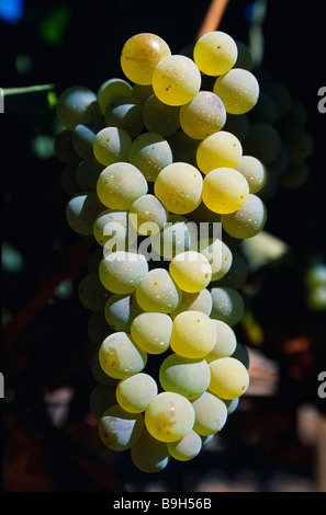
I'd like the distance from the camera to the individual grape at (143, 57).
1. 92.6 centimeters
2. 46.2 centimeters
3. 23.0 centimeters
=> 3
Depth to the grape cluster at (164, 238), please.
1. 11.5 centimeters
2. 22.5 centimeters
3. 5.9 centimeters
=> 2
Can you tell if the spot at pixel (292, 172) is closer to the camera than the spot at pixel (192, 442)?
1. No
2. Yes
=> 1
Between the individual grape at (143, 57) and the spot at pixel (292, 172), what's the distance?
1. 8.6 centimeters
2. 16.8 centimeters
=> 1
